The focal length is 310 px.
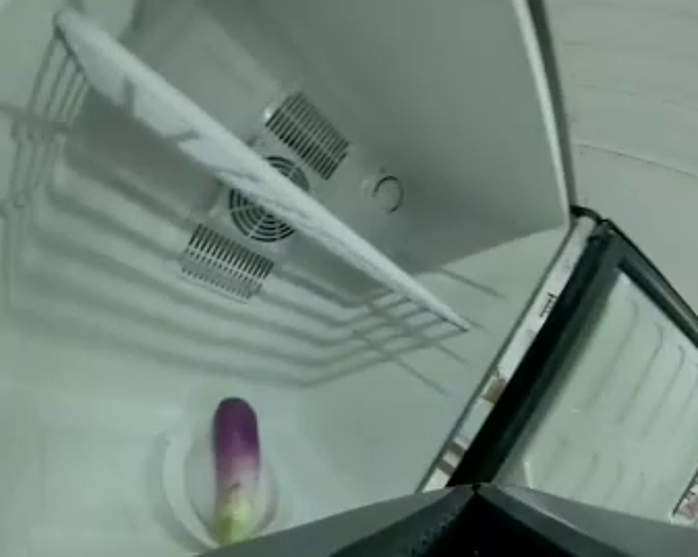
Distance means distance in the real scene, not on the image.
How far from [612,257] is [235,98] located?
15.44 inches

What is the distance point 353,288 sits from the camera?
0.425 m

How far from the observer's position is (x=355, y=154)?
0.361 meters

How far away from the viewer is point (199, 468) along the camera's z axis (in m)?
0.283

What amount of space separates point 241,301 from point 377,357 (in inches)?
6.61

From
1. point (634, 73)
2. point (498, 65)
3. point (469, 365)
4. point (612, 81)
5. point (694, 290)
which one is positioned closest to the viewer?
point (498, 65)

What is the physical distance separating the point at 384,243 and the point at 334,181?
107mm

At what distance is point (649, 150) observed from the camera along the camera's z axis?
1472 millimetres

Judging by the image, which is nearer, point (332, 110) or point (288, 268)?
point (332, 110)

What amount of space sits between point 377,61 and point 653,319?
397 mm

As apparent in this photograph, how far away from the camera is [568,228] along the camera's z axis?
0.927ft

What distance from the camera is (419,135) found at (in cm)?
30.4

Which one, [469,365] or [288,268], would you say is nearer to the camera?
[469,365]

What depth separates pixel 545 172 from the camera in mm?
239

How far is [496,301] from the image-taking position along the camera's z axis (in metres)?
0.306

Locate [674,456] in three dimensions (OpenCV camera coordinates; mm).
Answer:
(435, 243, 228)

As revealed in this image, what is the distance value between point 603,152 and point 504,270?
2.493 m

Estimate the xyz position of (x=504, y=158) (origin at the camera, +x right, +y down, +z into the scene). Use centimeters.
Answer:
(13.2, -11.5, 25.7)

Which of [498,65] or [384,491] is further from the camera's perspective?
[384,491]

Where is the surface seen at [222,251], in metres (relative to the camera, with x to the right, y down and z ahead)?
(-0.123, -0.027, 0.322)

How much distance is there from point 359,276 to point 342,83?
8.76 inches

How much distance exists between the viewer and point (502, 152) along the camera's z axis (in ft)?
0.825

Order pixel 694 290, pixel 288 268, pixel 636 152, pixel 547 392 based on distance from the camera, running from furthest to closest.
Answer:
pixel 694 290 → pixel 636 152 → pixel 288 268 → pixel 547 392
